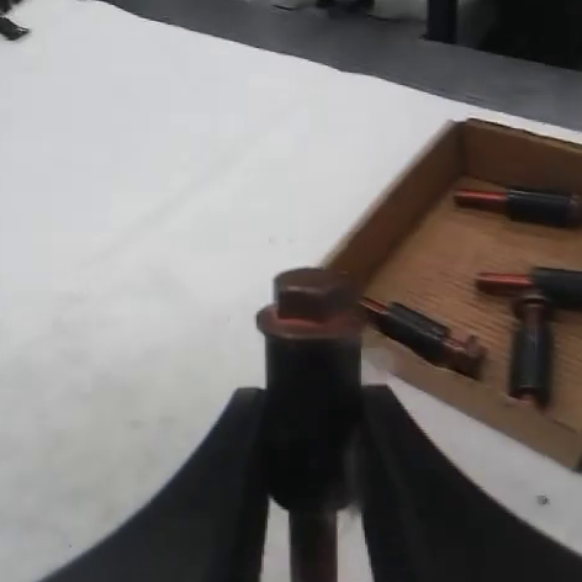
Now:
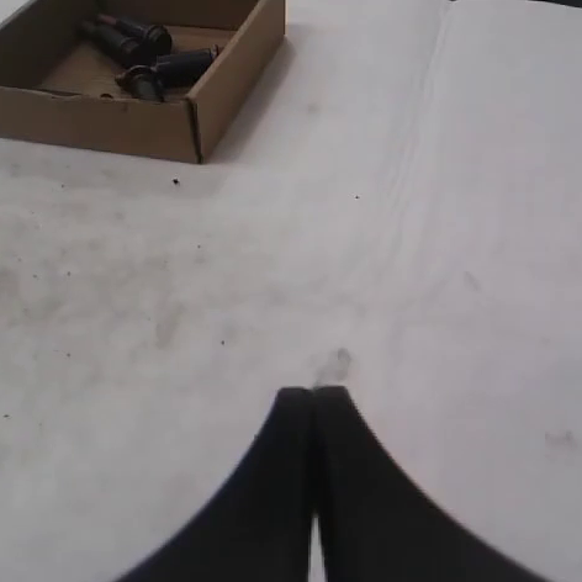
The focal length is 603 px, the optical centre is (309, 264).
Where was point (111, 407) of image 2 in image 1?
out of view
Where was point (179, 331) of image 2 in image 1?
out of view
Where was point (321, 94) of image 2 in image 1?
out of view
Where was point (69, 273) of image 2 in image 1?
out of view
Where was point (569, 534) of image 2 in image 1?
out of view
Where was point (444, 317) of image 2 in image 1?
out of view
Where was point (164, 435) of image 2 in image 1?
out of view
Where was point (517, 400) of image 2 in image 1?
out of view
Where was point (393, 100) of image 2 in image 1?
out of view
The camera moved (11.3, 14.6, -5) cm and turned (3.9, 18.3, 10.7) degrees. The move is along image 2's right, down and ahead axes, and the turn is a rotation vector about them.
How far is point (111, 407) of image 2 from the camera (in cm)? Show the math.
Same point in image 1: out of view, so can't triangulate
Estimated depth ≈ 23.7 cm
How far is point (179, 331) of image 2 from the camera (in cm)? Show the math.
Same point in image 1: out of view, so can't triangulate
Estimated depth ≈ 26.0 cm
